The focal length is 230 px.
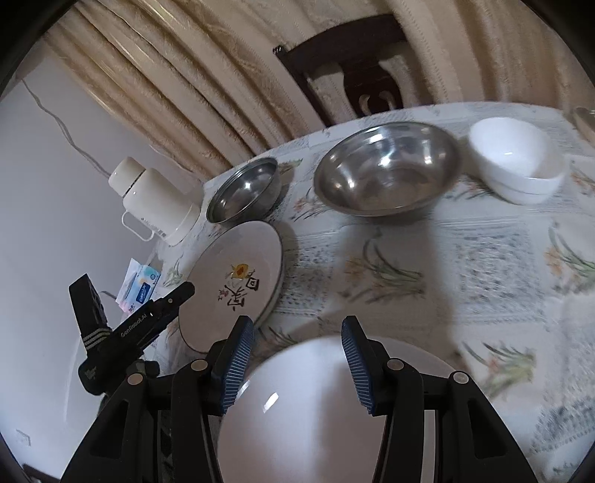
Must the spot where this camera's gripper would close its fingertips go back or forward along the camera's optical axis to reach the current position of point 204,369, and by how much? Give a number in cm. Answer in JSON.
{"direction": "back", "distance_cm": 5.6}

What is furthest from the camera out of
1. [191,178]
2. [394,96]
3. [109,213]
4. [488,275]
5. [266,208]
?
[191,178]

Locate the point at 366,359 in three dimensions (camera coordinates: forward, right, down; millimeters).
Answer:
(81, 26, 38)

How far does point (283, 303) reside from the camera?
0.784 ft

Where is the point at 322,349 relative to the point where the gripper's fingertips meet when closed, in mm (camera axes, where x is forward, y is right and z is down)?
(29, 16, 28)

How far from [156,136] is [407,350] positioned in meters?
1.179

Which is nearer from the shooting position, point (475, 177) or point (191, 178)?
point (475, 177)

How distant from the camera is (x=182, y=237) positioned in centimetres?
49.4

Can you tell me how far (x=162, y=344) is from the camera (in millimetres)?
325

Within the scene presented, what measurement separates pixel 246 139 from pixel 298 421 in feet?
2.703

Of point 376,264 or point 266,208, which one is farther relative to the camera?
point 266,208

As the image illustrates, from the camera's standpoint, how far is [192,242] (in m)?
0.455

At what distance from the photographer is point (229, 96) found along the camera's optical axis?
0.583 m

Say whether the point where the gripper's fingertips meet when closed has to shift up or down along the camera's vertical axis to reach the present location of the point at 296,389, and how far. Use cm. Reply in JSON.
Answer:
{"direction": "down", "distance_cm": 6.7}

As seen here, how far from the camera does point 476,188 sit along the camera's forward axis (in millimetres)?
181

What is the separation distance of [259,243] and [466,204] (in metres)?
0.249

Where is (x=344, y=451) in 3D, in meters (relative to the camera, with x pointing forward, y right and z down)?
(0.127, 0.034, 0.145)

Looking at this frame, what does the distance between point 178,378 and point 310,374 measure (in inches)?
4.74

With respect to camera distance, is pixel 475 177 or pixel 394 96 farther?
pixel 394 96

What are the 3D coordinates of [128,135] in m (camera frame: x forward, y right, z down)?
(0.763, -0.841, -0.621)

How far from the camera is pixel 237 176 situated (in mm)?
389

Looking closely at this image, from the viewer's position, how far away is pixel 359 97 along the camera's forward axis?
517 millimetres

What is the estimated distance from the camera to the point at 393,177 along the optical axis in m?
0.243

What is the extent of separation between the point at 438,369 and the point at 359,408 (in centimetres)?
7.1

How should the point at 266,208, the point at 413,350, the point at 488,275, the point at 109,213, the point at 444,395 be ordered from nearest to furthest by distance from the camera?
the point at 444,395, the point at 413,350, the point at 488,275, the point at 266,208, the point at 109,213

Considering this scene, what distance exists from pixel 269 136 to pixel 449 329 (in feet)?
2.455

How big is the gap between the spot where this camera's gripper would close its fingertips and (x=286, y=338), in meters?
0.093
